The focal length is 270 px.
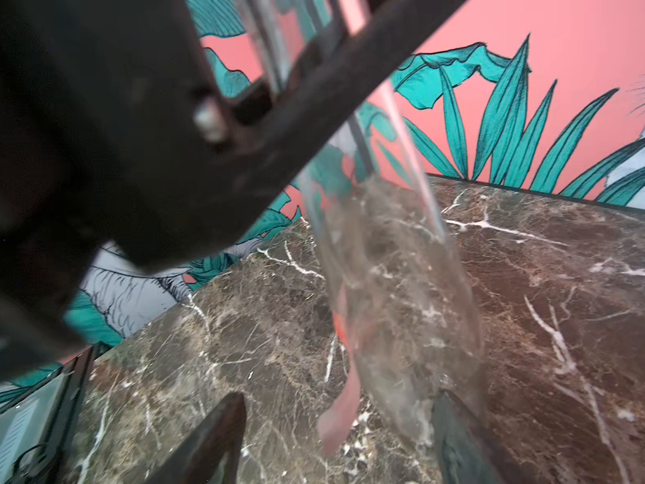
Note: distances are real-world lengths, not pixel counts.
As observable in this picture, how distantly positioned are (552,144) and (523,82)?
9.2 centimetres

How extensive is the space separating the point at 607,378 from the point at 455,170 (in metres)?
0.411

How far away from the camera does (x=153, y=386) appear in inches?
15.72

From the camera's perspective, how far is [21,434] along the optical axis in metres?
0.434

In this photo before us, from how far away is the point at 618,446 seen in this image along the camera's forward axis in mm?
173

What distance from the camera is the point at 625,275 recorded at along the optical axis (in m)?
0.252

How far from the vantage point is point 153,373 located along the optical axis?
420 millimetres

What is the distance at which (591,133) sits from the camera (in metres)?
0.330

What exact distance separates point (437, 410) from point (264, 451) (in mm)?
250

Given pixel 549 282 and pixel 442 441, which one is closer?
pixel 442 441

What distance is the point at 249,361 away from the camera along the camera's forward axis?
36.3 cm

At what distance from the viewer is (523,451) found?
0.625ft

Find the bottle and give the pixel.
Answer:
(395, 293)

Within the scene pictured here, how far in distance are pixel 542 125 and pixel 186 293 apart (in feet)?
2.299

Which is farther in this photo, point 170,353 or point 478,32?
point 170,353

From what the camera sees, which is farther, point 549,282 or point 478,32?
point 478,32

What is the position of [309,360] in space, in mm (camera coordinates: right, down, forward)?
(-15, 134, 327)

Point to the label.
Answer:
(342,401)

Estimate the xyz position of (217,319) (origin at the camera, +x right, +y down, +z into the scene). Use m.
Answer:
(-0.176, 0.122, 0.461)
